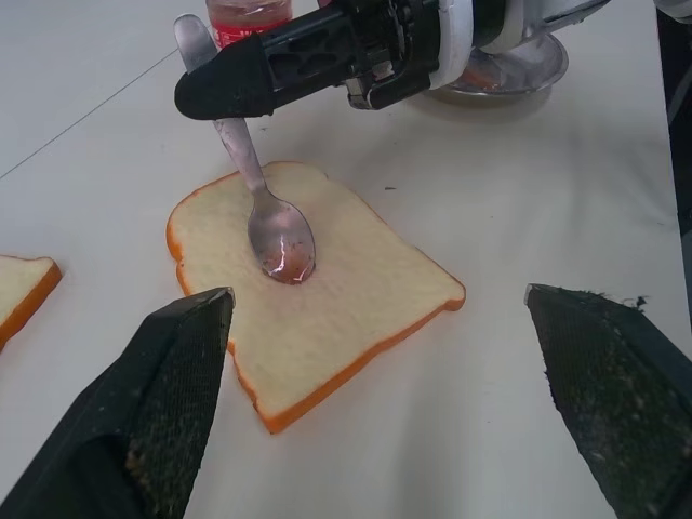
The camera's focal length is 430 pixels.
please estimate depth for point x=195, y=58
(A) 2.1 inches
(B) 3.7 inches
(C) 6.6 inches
C

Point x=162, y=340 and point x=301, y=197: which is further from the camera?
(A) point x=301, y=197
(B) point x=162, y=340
A

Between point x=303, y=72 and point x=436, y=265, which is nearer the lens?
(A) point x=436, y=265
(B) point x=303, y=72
B

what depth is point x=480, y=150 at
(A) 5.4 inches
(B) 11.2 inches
B

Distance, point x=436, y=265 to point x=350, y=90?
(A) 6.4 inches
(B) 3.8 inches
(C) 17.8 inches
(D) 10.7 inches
B

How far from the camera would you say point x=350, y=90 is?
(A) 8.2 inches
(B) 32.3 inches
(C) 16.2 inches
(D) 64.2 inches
A

